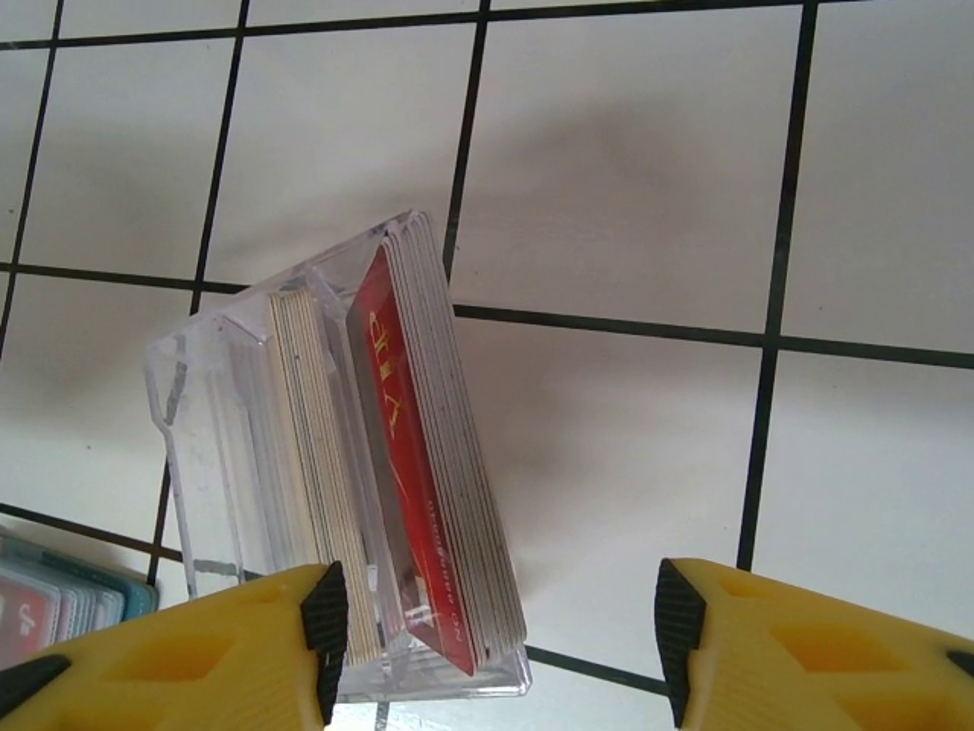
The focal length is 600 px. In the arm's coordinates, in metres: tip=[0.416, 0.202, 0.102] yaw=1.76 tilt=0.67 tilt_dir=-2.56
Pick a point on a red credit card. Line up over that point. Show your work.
Red credit card: at (376, 311)
Spot straight below the gripper: (585, 529)
Offset right in the image ≈ -0.034 m
Offset up in the image ≈ 0.053 m
Image right, in the arm's axes = (cos(yaw), sin(yaw)) = (cos(1.76), sin(1.76)) = (-0.188, 0.982)
Image up, in the arm's axes = (-sin(yaw), cos(yaw)) = (-0.982, -0.188)
Move = offset right · image right + offset up · image up = -0.034 · (-0.188, 0.982) + 0.053 · (-0.982, -0.188) = (-0.046, -0.043) m
Target = tip + move = (0.416, 0.202) + (-0.046, -0.043) = (0.370, 0.159) m
Length of the move = √((-0.046)² + (-0.043)²) = 0.063 m
Lined up before moving (within 0.02 m)? 0.063 ≥ 0.02, so no
